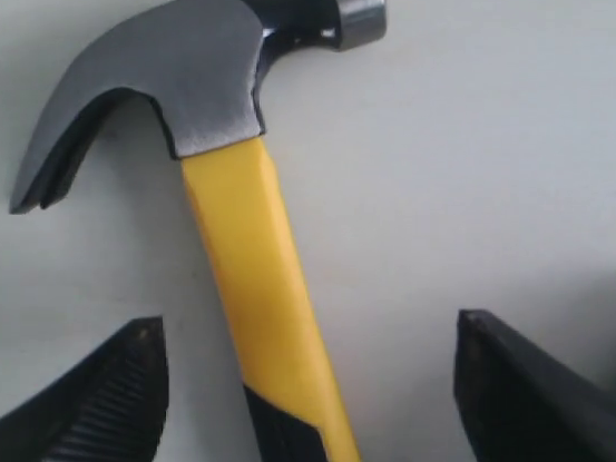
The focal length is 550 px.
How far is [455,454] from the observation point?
184 mm

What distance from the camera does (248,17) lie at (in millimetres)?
137

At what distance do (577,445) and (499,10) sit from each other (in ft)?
0.43

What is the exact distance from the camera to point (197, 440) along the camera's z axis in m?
0.18

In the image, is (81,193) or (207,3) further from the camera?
(81,193)

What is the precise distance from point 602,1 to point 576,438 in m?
0.14

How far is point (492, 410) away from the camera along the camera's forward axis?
0.10 metres

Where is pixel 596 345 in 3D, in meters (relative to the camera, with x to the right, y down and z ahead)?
(0.092, 0.036, 0.179)

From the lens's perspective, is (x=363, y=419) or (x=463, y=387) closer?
(x=463, y=387)

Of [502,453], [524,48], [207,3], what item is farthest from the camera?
[524,48]

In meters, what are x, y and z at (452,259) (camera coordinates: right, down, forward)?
(0.046, 0.009, 0.174)

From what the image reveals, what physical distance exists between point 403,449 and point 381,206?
80 mm

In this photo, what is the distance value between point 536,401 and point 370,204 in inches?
3.70

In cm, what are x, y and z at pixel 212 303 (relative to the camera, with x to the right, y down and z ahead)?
(-3.0, 2.3, 17.4)

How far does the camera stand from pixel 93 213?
16.8 centimetres

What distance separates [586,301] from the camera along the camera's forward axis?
177 mm

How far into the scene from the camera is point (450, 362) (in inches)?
7.06

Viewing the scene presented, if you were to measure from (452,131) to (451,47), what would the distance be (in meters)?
0.03

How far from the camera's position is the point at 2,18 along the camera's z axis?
0.16m

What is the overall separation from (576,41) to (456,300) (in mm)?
86

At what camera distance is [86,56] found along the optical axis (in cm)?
14.0

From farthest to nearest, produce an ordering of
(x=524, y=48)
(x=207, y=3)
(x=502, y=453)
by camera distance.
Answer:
1. (x=524, y=48)
2. (x=207, y=3)
3. (x=502, y=453)

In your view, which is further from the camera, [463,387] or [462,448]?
[462,448]
